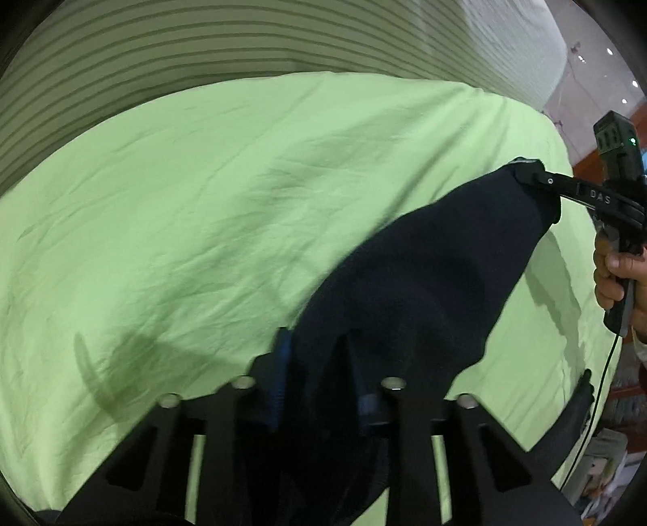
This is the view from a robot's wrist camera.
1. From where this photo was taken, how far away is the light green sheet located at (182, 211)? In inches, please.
4.8
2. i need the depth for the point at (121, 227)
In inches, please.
4.2
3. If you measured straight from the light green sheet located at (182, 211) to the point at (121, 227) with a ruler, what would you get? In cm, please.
3.9
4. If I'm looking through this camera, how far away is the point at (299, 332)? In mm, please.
121
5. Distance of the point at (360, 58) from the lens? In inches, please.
7.6
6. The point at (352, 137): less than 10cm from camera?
No
